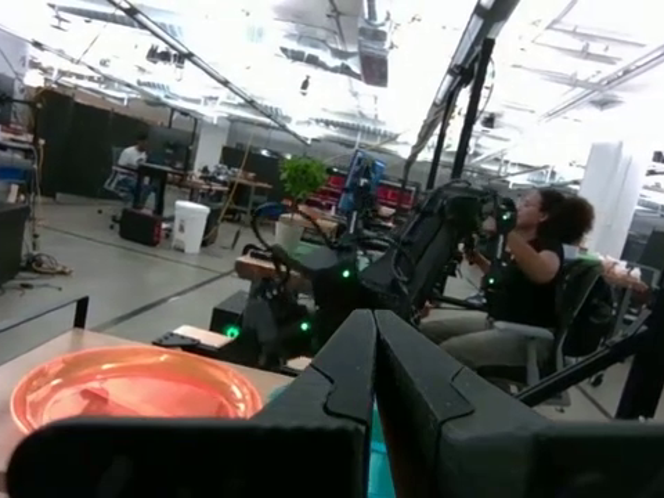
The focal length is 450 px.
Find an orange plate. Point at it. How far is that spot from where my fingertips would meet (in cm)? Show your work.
Where the fingertips would meet: pixel (377, 330), depth ≈ 11.0 cm
Orange plate: pixel (132, 381), depth ≈ 35.3 cm
Forward = object depth - fingertip depth = 35.3 - 11.0 = 24.3 cm
Right of the fingertips ≈ -17.2 cm
Down from the fingertips ≈ 8.3 cm
Distance = √(forward² + right² + down²) = √(24.3² + (-17.2)² + 8.3²) = 30.9 cm
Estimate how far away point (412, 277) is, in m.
0.679
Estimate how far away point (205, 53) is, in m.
5.223
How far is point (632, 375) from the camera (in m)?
0.642
